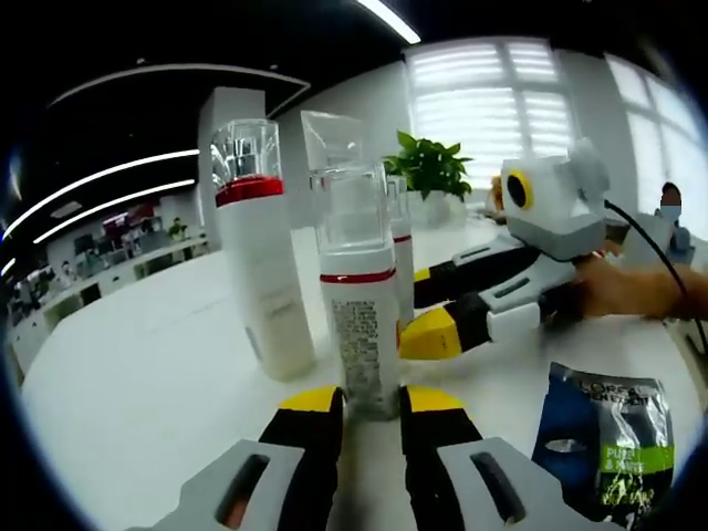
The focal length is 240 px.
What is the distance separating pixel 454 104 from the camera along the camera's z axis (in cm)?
171.9

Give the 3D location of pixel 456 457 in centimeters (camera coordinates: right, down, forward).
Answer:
(2.7, 5.3, 5.2)

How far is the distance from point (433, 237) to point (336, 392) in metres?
0.56

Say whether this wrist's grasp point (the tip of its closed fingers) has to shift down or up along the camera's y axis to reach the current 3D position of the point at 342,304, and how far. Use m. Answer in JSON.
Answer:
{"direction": "up", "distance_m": 0.042}

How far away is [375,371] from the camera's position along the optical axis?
9.3 cm

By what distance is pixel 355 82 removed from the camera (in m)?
2.13

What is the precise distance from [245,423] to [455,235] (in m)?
0.64

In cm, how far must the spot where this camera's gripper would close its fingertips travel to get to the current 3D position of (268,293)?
6.8

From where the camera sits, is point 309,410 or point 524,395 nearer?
point 309,410

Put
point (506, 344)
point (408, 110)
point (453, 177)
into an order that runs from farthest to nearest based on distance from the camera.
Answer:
1. point (408, 110)
2. point (453, 177)
3. point (506, 344)

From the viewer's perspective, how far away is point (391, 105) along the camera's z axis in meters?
2.05

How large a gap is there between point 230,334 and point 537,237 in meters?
0.28

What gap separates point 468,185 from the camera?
81.3 cm

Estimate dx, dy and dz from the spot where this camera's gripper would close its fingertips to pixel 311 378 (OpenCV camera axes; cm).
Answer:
(-3.4, 1.7, 2.3)

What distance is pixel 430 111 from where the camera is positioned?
187.0 cm

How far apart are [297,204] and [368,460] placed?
3.56 metres

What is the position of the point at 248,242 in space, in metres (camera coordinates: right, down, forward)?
(-0.062, -0.020, 0.112)

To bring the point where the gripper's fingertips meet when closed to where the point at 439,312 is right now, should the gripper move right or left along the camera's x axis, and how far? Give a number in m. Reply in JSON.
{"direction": "right", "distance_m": 0.047}

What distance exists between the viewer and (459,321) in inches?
4.84

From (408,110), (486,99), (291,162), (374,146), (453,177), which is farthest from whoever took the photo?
(291,162)

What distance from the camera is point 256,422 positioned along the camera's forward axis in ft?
0.36

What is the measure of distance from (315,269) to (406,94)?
8.305 feet

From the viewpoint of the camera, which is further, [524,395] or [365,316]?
[524,395]

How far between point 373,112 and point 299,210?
5.810 feet

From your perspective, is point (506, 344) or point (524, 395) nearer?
point (524, 395)

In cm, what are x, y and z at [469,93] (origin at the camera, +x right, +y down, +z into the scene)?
(101.8, -183.1, 158.2)

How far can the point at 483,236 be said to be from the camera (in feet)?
1.92
